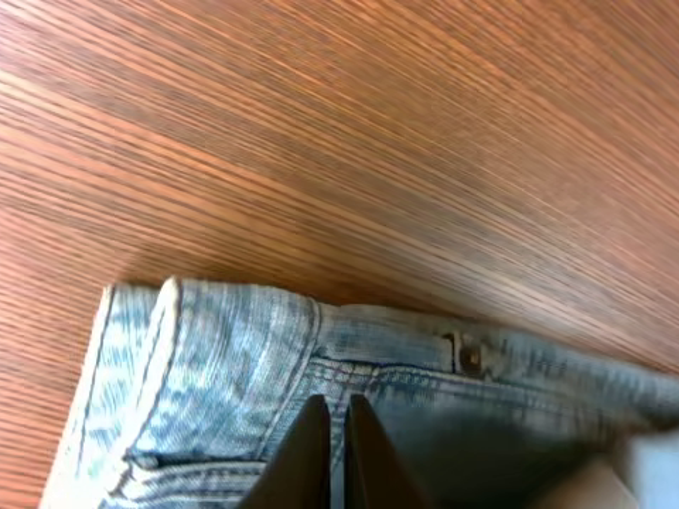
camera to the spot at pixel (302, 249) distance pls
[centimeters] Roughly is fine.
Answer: Estimated at 16 cm.
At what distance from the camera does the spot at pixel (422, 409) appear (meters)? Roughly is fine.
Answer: About 0.18 m from the camera.
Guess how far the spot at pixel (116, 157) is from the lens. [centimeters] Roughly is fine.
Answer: It's roughly 13 cm from the lens.
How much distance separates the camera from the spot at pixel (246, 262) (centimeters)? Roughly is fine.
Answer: Close to 15 cm.
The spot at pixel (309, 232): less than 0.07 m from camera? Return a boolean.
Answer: False
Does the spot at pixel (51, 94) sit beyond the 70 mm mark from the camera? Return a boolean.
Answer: True
